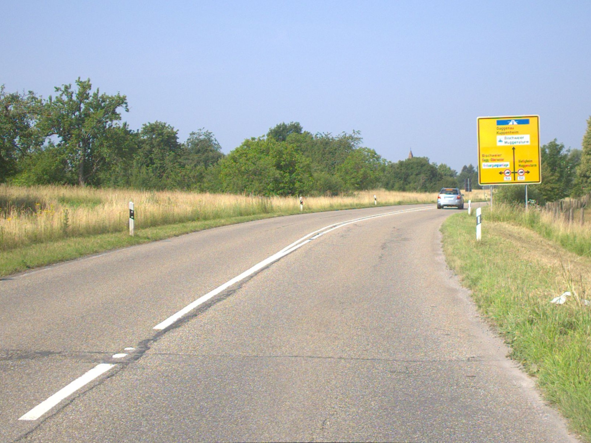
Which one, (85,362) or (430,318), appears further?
(430,318)

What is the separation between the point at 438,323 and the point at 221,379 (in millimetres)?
5580

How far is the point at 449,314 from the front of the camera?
16534 mm

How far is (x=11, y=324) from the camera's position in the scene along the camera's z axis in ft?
46.9

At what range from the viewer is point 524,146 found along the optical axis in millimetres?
63336

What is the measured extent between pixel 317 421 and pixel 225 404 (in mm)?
941

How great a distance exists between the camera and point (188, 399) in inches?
370

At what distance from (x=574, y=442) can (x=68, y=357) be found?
5.26 metres

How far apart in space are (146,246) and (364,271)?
888 cm

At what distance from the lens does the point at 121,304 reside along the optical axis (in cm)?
1692

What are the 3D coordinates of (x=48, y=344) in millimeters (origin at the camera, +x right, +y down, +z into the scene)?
(-2457, 1218, 12625)

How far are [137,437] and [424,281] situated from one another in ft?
47.4

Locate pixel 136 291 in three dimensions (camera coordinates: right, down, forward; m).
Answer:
(-2.36, 1.04, 18.85)

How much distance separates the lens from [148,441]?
7.82m

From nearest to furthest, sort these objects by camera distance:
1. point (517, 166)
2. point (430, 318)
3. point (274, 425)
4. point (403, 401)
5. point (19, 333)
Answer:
point (274, 425), point (403, 401), point (19, 333), point (430, 318), point (517, 166)

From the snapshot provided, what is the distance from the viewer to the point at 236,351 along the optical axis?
493 inches

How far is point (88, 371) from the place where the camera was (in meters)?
10.7

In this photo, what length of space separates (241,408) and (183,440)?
3.88 ft

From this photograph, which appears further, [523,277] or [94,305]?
[523,277]

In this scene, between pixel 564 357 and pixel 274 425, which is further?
pixel 564 357

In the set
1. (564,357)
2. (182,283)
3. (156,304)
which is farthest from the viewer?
(182,283)

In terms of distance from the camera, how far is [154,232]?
128 feet

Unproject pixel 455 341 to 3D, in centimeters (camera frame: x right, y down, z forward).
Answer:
(174, 129, 1371)
